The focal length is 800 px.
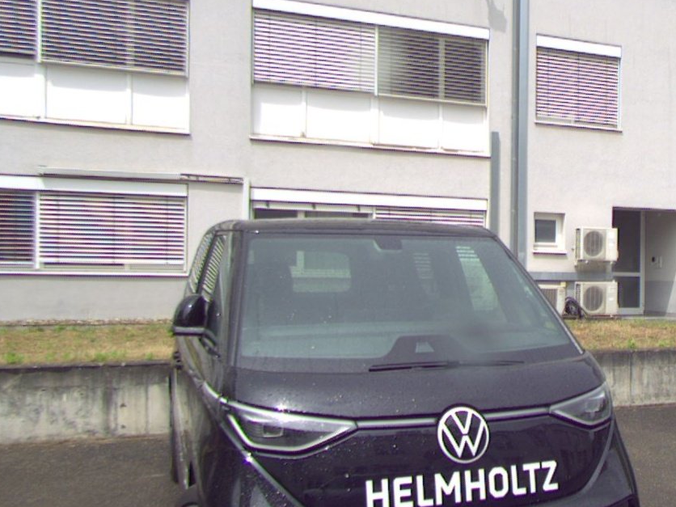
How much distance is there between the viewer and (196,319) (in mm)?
4197

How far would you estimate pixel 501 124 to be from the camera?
1470 centimetres

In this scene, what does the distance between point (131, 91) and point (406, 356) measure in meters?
11.1

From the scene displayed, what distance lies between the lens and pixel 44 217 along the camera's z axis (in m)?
13.2

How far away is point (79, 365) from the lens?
789 centimetres

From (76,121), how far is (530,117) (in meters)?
7.71

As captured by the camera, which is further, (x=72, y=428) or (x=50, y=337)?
(x=50, y=337)

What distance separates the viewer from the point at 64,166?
13.1 metres

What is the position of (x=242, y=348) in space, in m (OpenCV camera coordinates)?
(-0.37, 0.37, 3.36)

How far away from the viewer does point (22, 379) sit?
776 centimetres

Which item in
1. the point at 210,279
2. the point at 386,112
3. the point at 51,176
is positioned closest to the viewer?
the point at 210,279

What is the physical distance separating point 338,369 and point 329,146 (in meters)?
10.9

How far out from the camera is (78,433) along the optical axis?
313 inches

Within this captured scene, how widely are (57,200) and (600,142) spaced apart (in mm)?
9599

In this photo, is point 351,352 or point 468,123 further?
point 468,123

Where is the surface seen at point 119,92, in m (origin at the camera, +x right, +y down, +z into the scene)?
(-3.34, -2.42, 13.53)

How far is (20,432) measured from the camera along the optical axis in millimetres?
7732

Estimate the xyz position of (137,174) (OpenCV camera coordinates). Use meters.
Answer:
(-3.03, -1.17, 13.29)

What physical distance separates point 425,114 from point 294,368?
38.4 ft

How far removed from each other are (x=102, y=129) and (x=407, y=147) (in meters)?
4.89

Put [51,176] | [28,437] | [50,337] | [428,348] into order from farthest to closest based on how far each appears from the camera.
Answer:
[51,176] > [50,337] > [28,437] > [428,348]

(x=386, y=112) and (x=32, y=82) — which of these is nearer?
(x=32, y=82)

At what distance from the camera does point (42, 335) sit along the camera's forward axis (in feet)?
36.3
